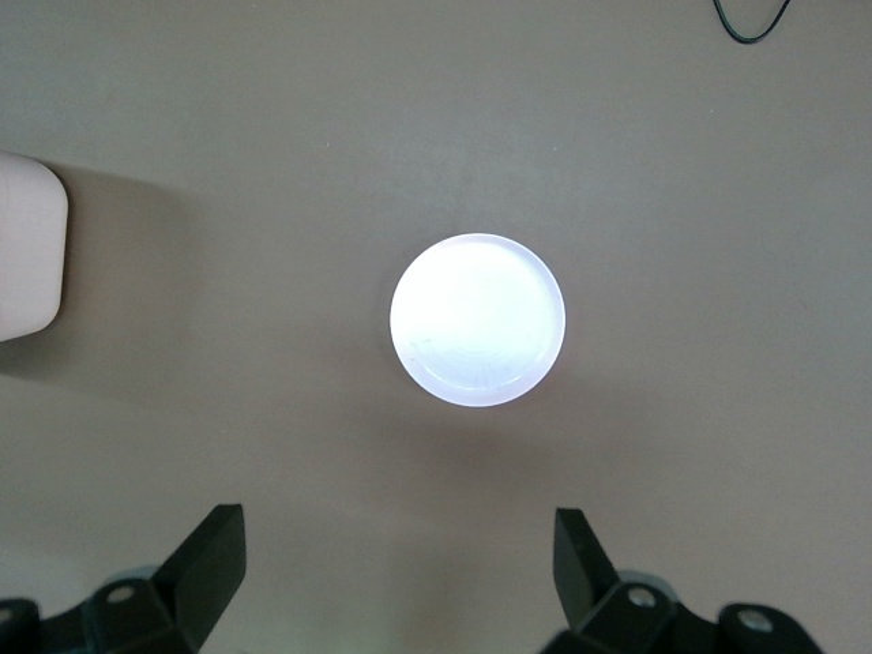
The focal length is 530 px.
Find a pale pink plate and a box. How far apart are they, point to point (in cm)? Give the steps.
Pale pink plate: pixel (477, 320), depth ≈ 57.6 cm
Box: pixel (27, 245), depth ≈ 53.6 cm
Gap in the image plane ≈ 47.1 cm
Depth gap = 57.6 - 53.6 = 4.0 cm
Total distance = √(gap in the image plane² + depth gap²) = √(47.1² + 4.0²) = 47.3 cm
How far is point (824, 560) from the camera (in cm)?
58.3
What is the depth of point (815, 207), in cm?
53.4
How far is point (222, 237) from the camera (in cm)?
59.0
